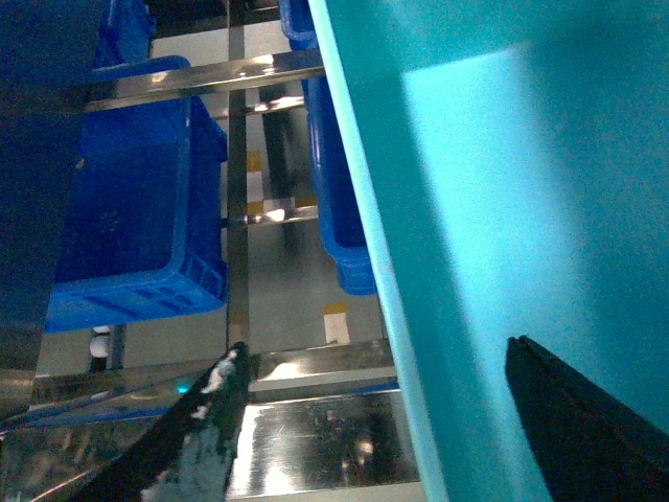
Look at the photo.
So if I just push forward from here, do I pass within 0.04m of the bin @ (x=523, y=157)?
No.
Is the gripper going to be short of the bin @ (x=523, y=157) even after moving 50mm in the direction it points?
Yes.
